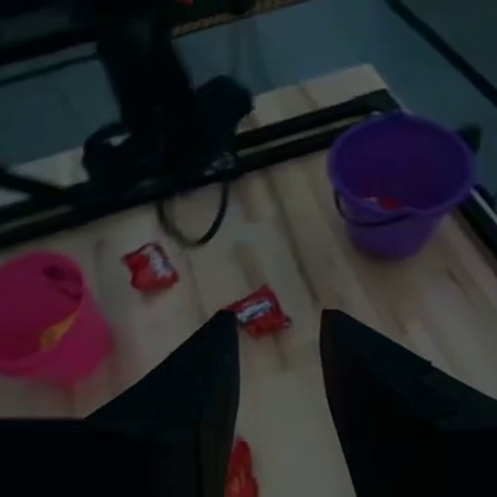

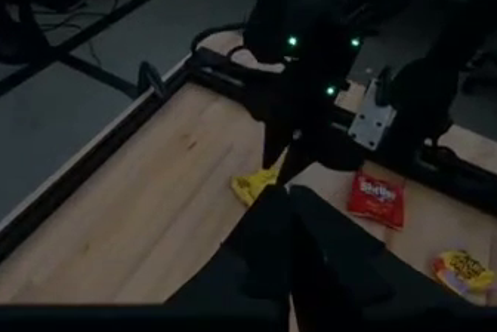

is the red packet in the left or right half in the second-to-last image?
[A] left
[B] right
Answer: A
